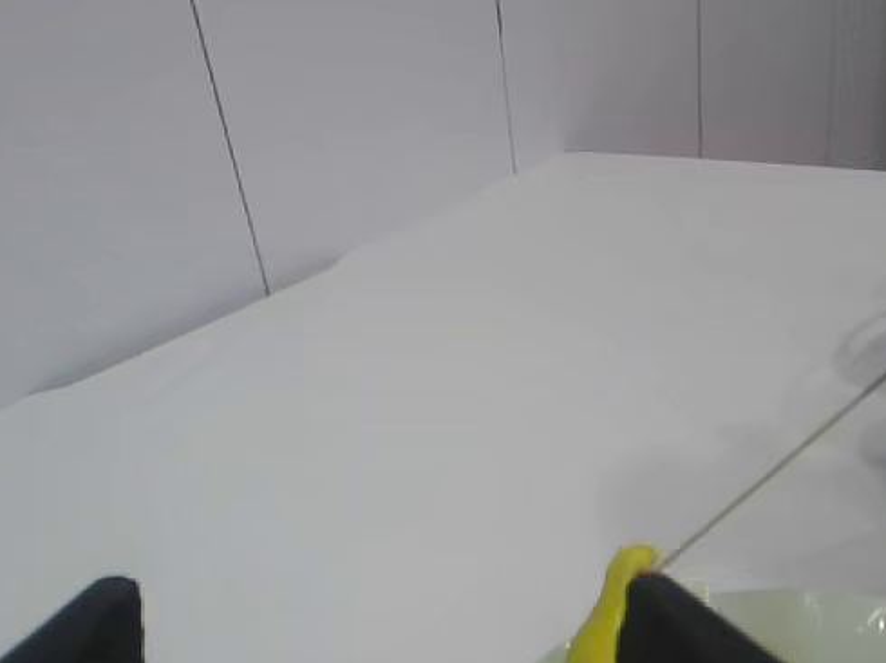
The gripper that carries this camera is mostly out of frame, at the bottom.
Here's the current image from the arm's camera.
1. From the end effector's own viewpoint, up or down to point at the plate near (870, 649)?
(A) up (B) down
B
2. How far must I translate sideways so my jaws align with the plate?
(A) left 8.1 inches (B) right 8.1 inches
B
3. What advance is still needed to bring the fingertips level with the plate?
(A) 26.9 inches (B) 4.6 inches (C) 8.2 inches (D) 14.9 inches
C
